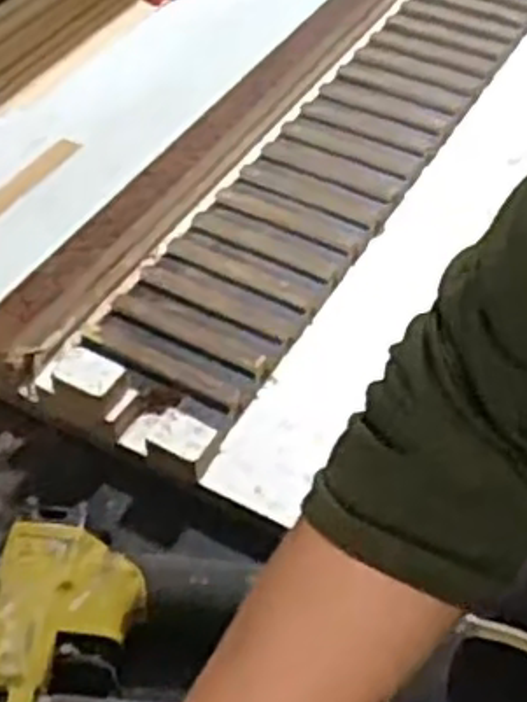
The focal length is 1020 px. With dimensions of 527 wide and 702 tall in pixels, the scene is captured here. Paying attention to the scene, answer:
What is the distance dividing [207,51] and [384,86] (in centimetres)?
17.6

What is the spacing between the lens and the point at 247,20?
3.152 ft

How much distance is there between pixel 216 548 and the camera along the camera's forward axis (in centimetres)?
57.9

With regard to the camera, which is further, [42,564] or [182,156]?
[182,156]

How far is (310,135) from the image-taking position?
790 millimetres

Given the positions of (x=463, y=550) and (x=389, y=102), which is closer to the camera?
(x=463, y=550)

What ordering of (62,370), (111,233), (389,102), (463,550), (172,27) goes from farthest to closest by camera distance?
(172,27) > (389,102) > (111,233) > (62,370) > (463,550)

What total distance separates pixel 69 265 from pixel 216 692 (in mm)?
349

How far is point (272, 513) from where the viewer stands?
0.589m

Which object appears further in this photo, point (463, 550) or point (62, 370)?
point (62, 370)

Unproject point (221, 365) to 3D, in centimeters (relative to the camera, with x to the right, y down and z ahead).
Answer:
(-2.6, 0.8, 63.5)

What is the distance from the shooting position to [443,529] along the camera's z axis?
35.3 cm

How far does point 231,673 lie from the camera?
39.1 cm

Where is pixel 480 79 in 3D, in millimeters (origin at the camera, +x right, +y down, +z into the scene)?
(187, -234, 855)

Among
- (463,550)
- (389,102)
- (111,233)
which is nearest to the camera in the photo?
(463,550)

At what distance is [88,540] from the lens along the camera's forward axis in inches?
21.66

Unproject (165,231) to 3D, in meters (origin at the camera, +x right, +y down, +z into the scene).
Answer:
(-0.068, -0.084, 0.713)

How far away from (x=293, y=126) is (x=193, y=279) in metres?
0.186

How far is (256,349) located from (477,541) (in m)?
0.308

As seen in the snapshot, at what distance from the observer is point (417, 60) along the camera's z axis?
876 mm

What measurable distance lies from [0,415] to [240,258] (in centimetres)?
18.5

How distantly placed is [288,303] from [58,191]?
8.45 inches

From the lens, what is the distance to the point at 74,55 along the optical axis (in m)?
0.913
